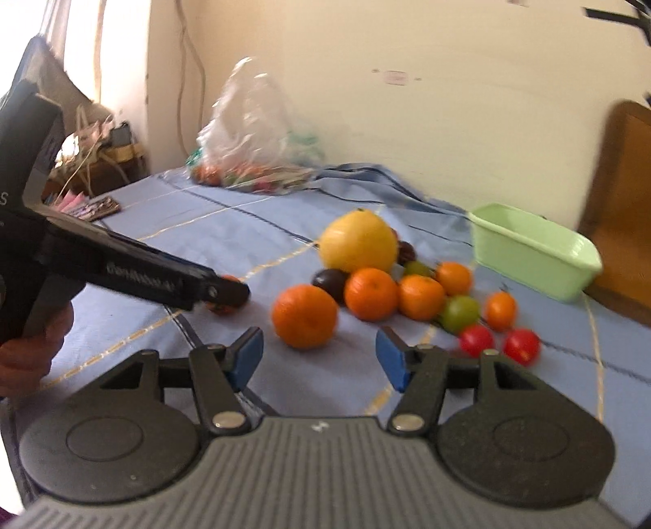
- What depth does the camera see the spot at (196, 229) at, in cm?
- Roughly 34 centimetres.
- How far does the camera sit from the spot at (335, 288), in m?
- That's 0.22 metres.
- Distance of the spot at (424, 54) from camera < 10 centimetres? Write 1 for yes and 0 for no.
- 0
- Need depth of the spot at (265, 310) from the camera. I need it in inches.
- It's roughly 9 inches from the lens.
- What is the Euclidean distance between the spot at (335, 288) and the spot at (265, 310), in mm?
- About 55 millimetres apart.
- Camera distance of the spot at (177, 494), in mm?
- It's about 34 millimetres away.
